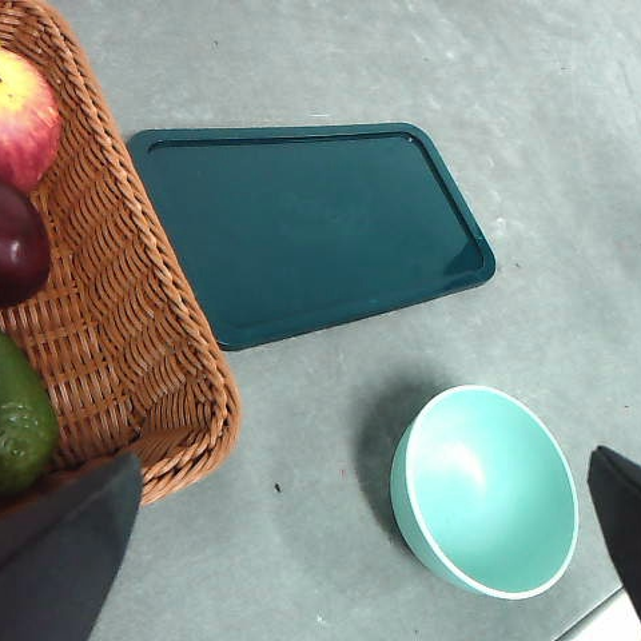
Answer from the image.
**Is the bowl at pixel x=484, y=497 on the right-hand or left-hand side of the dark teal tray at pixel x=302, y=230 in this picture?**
right

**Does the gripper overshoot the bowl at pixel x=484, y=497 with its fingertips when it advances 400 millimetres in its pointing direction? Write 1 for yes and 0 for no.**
1

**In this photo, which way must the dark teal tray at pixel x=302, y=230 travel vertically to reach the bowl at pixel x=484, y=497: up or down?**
down

